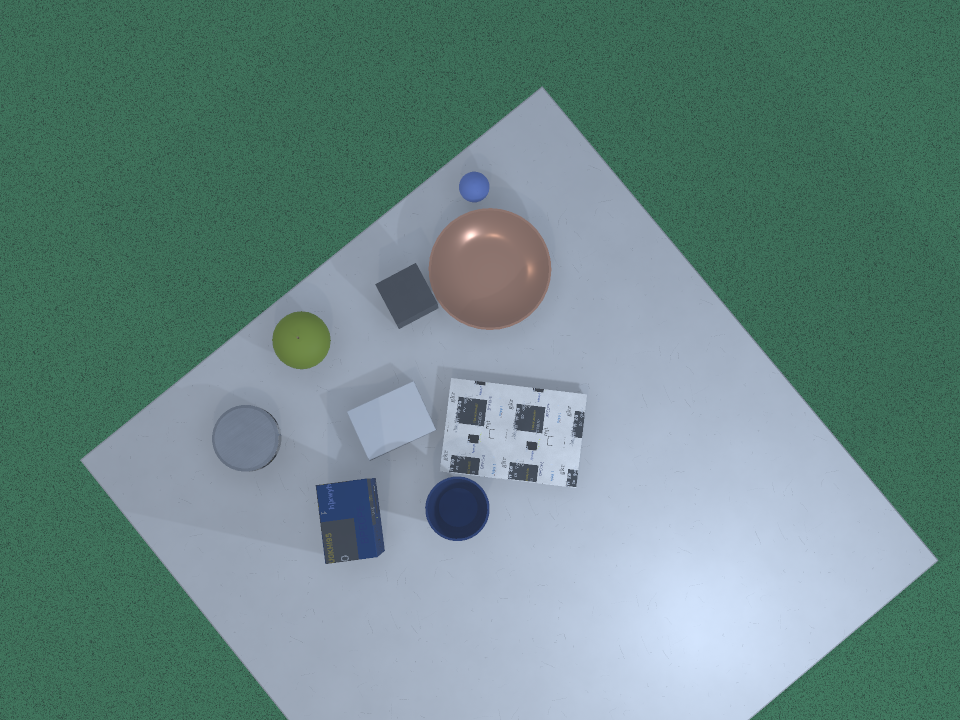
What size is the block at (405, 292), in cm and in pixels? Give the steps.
Actual span ≈ 6.3 cm
Edge pixels: (395, 273), (418, 317)
Span in the image = √((418 - 395)² + (317 - 273)²) = 50 px
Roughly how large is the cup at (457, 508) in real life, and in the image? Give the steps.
Actual span ≈ 8.0 cm
Edge pixels: (443, 480), (471, 537)
Span in the image = √((471 - 443)² + (537 - 480)²) = 64 px
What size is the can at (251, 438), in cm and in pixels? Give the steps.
Actual span ≈ 8.6 cm
Edge pixels: (212, 438), (280, 438)
Span in the image = 280 - 212 = 68 px
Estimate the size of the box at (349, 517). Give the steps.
Actual span ≈ 9.4 cm
Edge pixels: (345, 481), (355, 559)
Span in the image = √((355 - 345)² + (559 - 481)²) = 79 px
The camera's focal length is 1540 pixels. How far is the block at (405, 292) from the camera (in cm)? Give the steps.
Depth = focal length · actual span / span in the image = 1540 · 6.3 / 50 = 194.0 cm
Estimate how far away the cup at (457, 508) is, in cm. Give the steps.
Depth = focal length · actual span / span in the image = 1540 · 8.0 / 64 = 192.5 cm
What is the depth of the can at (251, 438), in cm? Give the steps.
Depth = focal length · actual span / span in the image = 1540 · 8.6 / 68 = 194.8 cm
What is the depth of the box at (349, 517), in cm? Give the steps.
Depth = focal length · actual span / span in the image = 1540 · 9.4 / 79 = 183.2 cm
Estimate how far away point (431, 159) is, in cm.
264.6
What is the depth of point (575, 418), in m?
1.983
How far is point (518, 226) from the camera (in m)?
1.995
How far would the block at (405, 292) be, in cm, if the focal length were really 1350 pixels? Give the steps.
Depth = focal length · actual span / span in the image = 1350 · 6.3 / 50 = 170.1 cm
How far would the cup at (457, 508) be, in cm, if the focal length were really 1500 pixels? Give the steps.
Depth = focal length · actual span / span in the image = 1500 · 8.0 / 64 = 187.5 cm
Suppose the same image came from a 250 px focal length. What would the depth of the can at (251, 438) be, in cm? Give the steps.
Depth = focal length · actual span / span in the image = 250 · 8.6 / 68 = 31.6 cm
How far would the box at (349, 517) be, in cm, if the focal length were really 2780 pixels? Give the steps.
Depth = focal length · actual span / span in the image = 2780 · 9.4 / 79 = 330.8 cm
